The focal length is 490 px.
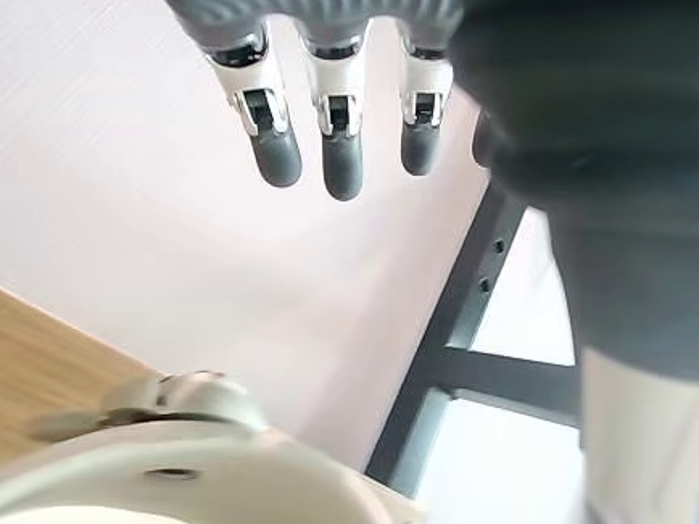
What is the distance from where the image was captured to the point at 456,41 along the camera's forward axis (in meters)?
0.059

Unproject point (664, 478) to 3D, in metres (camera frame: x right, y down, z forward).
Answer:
(0.046, 0.031, 0.070)

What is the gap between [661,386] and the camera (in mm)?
64

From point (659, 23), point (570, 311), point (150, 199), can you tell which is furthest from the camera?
point (150, 199)

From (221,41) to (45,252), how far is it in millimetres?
95

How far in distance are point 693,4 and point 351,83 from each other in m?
0.100

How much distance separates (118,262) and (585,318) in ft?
0.471

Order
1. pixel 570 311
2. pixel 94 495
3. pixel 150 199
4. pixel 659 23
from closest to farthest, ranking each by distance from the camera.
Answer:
pixel 659 23
pixel 570 311
pixel 94 495
pixel 150 199

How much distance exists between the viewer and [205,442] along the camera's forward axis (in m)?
0.098

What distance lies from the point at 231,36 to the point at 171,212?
9.9 cm

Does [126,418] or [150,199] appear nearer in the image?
[126,418]

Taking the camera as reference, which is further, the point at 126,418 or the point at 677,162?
the point at 126,418

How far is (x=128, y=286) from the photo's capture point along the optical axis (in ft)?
0.533

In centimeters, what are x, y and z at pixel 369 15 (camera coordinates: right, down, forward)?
(0.3, -3.8, 7.4)

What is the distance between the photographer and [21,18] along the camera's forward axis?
0.483 ft

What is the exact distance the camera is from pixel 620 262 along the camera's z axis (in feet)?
0.196

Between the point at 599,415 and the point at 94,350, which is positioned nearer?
the point at 599,415

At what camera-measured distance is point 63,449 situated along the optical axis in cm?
9.2

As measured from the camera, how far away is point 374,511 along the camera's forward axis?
10.7cm

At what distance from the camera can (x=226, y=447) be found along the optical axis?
10.1cm

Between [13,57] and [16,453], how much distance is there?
11.3 cm

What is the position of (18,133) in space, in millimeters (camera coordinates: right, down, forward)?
(-97, -38, 145)

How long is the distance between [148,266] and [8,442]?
7.4 cm
